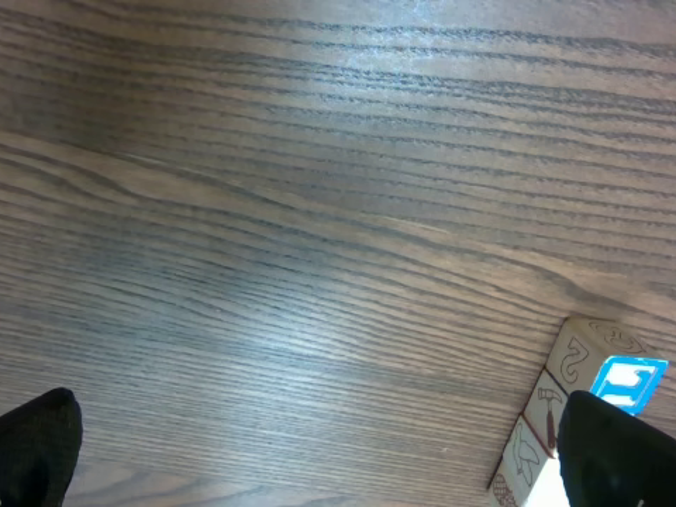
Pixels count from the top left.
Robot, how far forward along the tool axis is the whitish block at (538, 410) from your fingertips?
4 in.
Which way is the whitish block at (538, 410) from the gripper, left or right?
Right.
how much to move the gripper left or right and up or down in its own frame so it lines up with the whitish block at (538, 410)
4 in to the right, then 4 in down.
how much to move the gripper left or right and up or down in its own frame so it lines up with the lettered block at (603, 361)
5 in to the right, then 2 in down.
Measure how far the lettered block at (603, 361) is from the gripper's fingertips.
6 in.
